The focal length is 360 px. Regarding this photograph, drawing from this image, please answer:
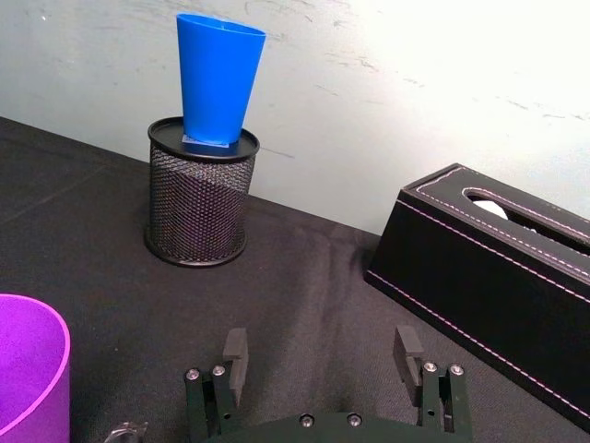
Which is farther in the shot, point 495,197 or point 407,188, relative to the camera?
point 495,197

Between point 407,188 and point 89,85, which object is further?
point 89,85

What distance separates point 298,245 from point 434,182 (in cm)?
13.7

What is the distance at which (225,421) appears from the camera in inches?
4.71

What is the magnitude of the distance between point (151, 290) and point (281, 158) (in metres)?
0.444

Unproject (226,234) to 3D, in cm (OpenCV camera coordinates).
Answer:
(-5.5, 1.0, 29.6)

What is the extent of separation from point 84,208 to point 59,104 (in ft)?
1.852

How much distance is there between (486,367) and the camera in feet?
0.891

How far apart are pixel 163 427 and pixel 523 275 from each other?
239 millimetres

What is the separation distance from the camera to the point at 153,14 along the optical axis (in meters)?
0.611

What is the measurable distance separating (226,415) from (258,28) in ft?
1.935

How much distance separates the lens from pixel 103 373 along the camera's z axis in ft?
0.678

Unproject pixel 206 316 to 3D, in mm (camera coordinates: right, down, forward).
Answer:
(-63, 67, 258)

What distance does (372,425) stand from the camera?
3.96 inches

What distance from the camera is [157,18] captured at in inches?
24.15

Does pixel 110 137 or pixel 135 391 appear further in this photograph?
pixel 110 137

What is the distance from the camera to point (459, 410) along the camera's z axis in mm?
121

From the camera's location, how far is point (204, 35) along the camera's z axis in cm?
23.2

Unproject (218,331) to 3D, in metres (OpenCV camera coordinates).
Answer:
(-0.052, 0.075, 0.249)

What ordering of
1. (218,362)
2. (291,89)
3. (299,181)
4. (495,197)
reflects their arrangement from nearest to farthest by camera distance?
(218,362) → (495,197) → (291,89) → (299,181)

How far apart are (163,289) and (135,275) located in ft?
0.087

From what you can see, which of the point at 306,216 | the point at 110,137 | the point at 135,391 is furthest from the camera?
the point at 110,137

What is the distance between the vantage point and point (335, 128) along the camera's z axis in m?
0.619
